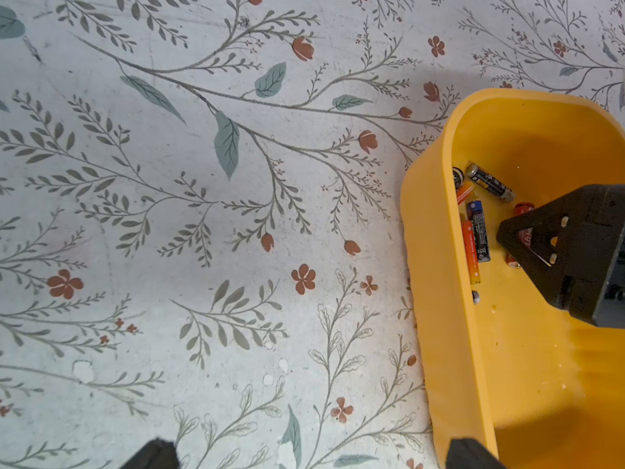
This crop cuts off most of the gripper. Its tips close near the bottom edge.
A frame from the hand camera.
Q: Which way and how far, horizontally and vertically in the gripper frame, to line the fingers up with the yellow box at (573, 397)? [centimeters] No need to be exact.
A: It's 19 centimeters right and 11 centimeters down.
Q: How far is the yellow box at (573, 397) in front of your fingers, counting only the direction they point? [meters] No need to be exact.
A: The yellow box at (573, 397): 0.12 meters.
